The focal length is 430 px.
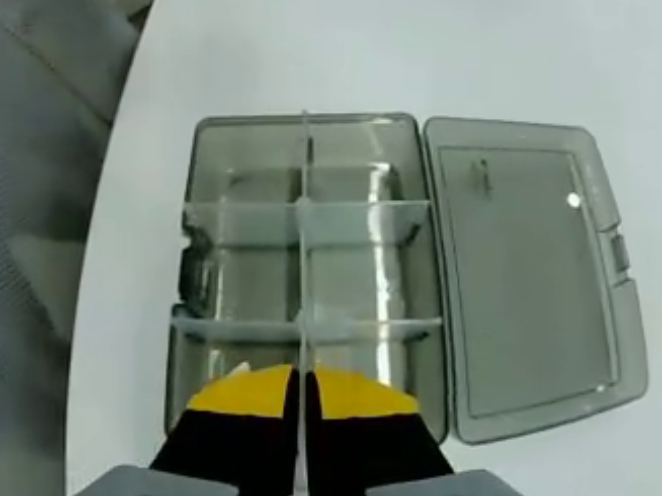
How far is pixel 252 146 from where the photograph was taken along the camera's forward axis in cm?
22.2

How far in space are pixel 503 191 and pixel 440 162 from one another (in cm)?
3.8

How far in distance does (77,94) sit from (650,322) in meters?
0.426

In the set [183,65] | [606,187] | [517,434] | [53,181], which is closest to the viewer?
[517,434]

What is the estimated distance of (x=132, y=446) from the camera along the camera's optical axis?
19.3 centimetres

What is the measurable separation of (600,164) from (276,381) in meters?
0.221

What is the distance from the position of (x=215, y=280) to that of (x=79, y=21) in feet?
0.731

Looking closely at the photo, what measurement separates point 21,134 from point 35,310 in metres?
0.118

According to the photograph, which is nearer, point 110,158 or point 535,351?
point 535,351

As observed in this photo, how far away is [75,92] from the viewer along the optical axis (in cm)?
26.1

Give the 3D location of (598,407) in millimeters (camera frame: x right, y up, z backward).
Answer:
(130, -83, -170)

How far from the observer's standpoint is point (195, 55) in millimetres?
281

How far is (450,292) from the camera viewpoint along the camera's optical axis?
0.186m

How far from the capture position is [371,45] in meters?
0.284

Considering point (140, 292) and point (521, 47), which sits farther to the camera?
point (521, 47)

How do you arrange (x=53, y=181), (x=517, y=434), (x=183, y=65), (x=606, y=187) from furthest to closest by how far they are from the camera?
(x=183, y=65), (x=53, y=181), (x=606, y=187), (x=517, y=434)

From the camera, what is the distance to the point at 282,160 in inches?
9.36

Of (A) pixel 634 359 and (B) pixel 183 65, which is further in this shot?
(B) pixel 183 65

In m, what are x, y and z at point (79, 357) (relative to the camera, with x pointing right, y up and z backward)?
(-0.138, -0.067, -0.207)

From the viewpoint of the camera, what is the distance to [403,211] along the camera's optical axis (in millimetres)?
192

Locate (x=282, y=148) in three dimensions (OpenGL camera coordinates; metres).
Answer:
(-0.026, 0.054, -0.228)

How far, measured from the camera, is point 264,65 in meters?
0.277

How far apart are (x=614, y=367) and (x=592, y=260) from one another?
0.200ft
